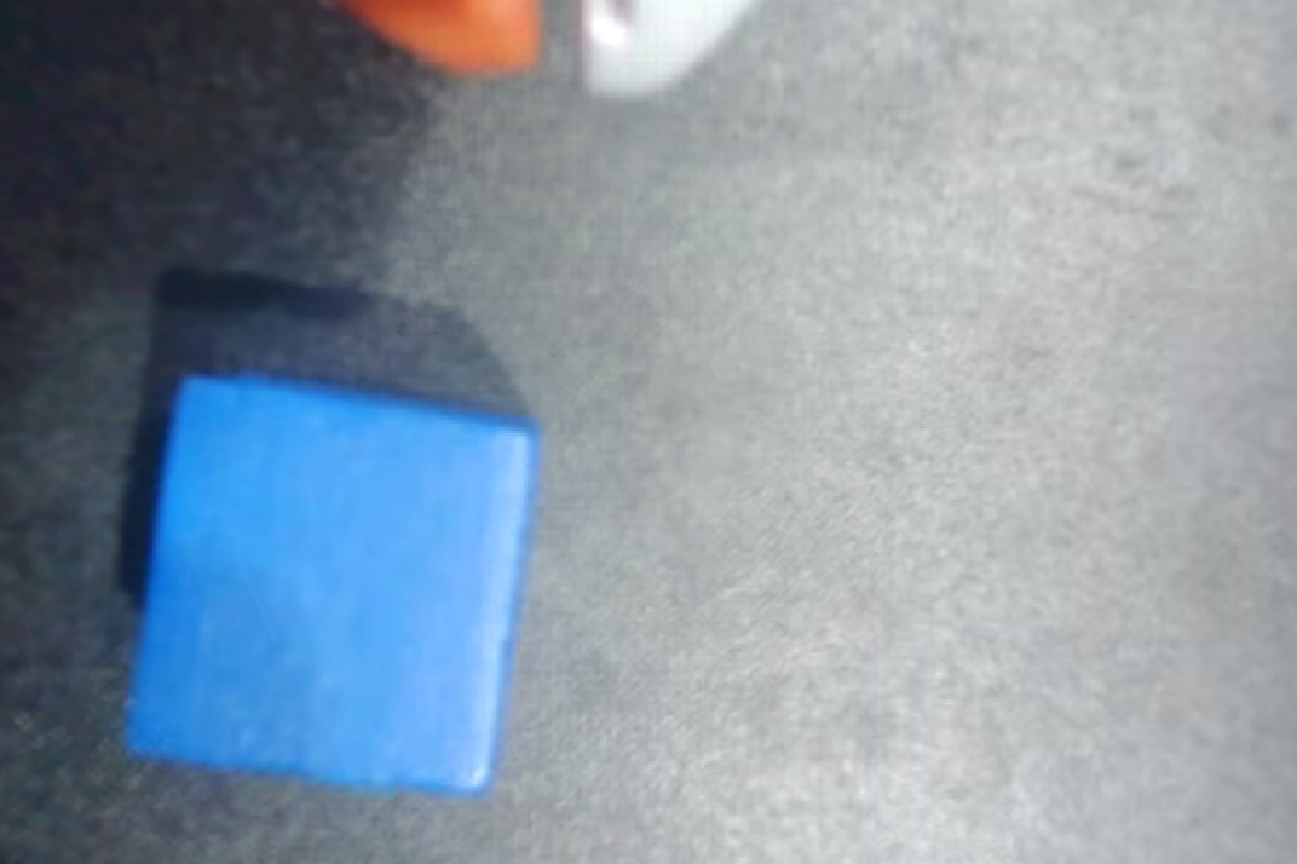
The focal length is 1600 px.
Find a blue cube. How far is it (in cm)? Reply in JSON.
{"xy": [332, 591], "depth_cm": 12.4}
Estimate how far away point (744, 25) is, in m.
0.167
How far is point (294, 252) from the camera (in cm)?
15.6
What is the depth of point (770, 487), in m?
0.161
